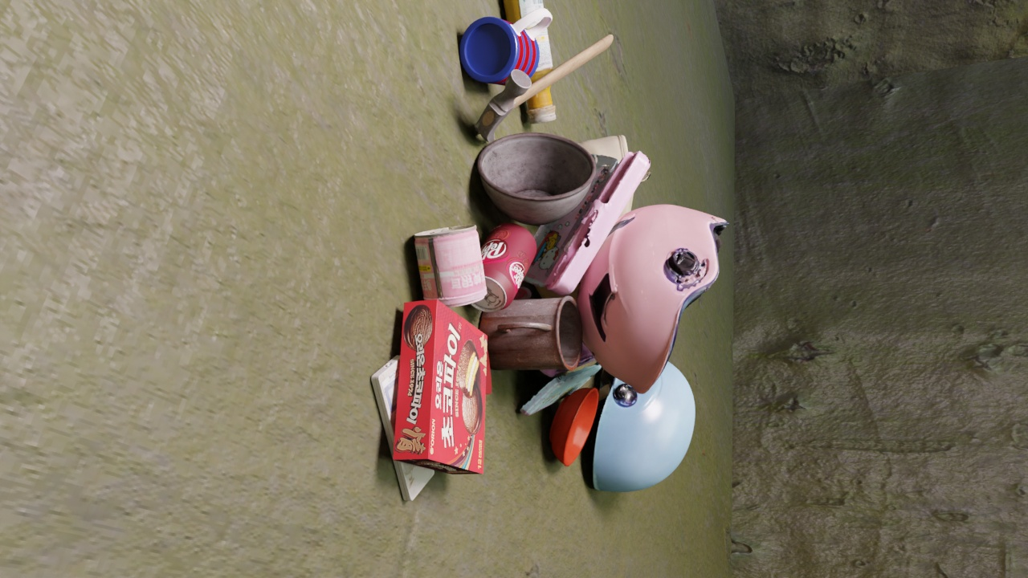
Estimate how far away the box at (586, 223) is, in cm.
94.9
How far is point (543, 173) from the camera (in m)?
0.888
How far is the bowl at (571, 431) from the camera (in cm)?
108.5
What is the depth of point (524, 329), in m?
0.843
